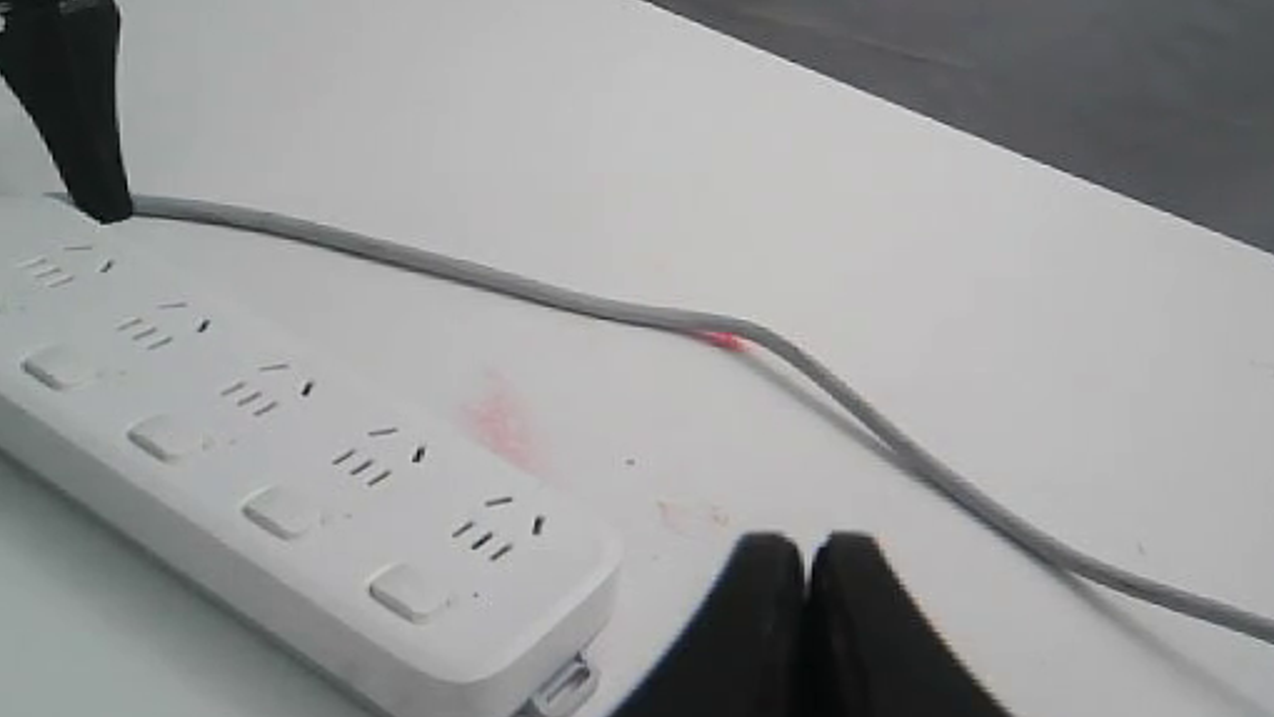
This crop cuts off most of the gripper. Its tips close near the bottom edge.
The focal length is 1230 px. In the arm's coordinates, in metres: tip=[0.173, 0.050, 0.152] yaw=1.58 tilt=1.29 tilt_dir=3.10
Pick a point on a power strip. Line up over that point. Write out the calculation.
Power strip: pixel (410, 565)
Going straight down, the gripper lands: below the picture
Error right in the picture ≈ -0.065 m
Error up in the picture ≈ 0.136 m
Picture right, in the arm's axes = (cos(yaw), sin(yaw)) = (cos(1.58), sin(1.58)) = (-0.009, 1.000)
Picture up, in the arm's axes = (-sin(yaw), cos(yaw)) = (-1.000, -0.009)
Move = error right · picture right + error up · picture up = -0.065 · (-0.009, 1.000) + 0.136 · (-1.000, -0.009) = (-0.135, -0.066) m
New position = tip + move = (0.173, 0.050) + (-0.135, -0.066) = (0.038, -0.016) m
Distance to move = √((-0.135)² + (-0.066)²) = 0.150 m
Lined up before moving (within 0.02 m)? 0.150 ≥ 0.02, so no
